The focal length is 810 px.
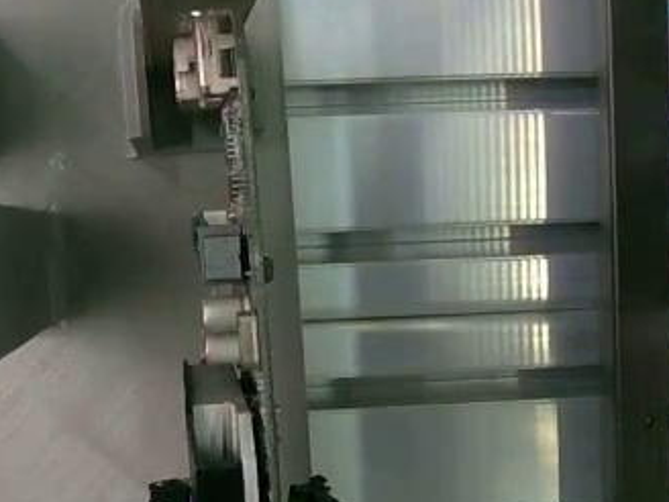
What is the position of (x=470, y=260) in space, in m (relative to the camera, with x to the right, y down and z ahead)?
(0.036, 0.003, 0.226)

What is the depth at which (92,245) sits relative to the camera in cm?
20.3

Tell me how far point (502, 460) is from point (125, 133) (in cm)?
13.5

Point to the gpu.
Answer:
(243,201)

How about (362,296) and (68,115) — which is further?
(362,296)

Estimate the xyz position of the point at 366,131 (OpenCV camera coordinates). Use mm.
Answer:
(8, -32, 221)

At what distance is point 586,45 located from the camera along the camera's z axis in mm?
228

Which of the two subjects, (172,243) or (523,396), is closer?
(172,243)

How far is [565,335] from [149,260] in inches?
4.52

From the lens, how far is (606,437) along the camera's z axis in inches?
8.91

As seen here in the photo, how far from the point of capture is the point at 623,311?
216mm

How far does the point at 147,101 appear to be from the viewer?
0.169 metres

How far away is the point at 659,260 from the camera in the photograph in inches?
8.53

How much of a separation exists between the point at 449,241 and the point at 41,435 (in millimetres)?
121

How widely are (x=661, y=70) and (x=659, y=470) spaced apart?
0.101 meters

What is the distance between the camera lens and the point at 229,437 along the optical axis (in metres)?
0.137

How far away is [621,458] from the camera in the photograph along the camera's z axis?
219mm

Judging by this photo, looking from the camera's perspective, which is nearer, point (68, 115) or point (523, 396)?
point (68, 115)
